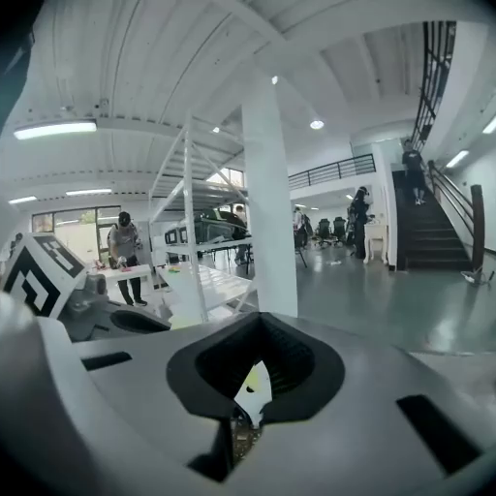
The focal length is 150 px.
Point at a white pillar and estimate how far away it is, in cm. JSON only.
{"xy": [270, 193], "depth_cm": 99.6}
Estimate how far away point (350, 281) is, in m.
1.978
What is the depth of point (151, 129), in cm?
146.0
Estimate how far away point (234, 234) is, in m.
1.080
